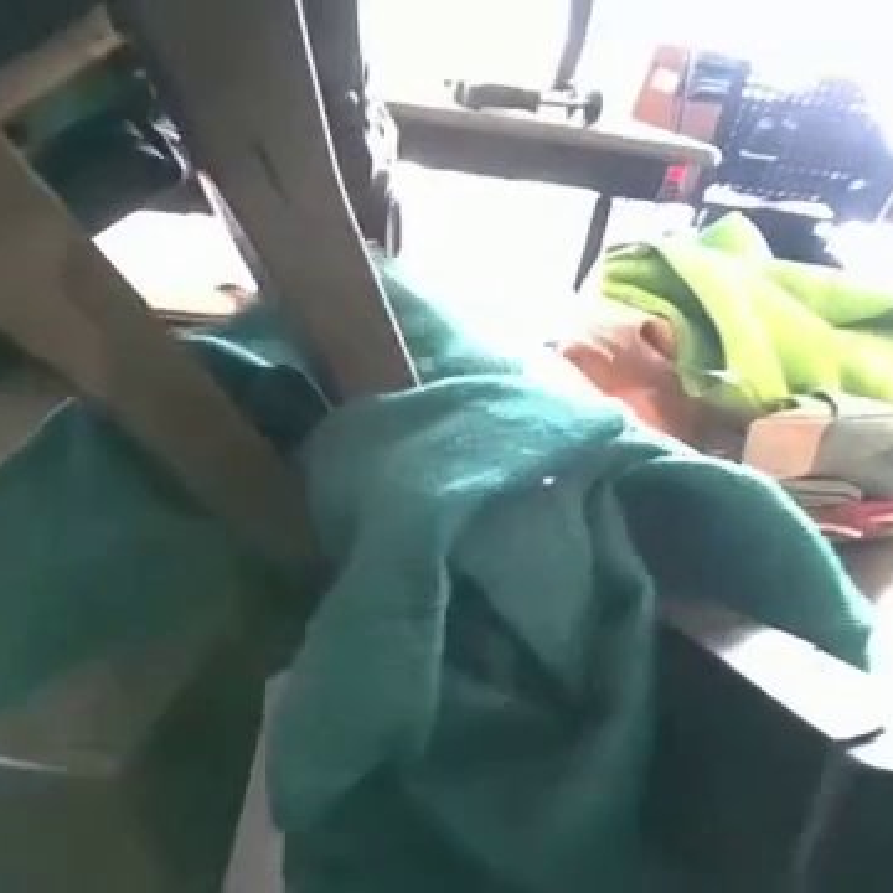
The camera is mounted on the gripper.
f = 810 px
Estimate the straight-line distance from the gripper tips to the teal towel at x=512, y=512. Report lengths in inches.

1.0

